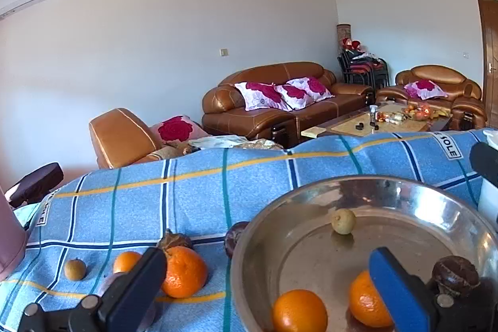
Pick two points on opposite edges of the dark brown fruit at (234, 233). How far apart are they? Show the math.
True span ≈ 3.4 cm
Endpoints: (225, 252), (241, 221)
Span in the image = √((241 − 225)² + (252 − 221)²) = 35 px
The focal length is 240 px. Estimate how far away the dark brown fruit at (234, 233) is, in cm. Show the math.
Distance = focal length × true span ÷ span in the image = 240 × 3.4 ÷ 35 = 23.3 cm
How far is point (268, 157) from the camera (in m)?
0.285
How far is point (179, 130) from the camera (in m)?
1.822
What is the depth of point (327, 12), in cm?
343.1
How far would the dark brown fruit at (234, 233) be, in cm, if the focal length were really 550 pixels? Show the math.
Distance = focal length × true span ÷ span in the image = 550 × 3.4 ÷ 35 = 53.4 cm
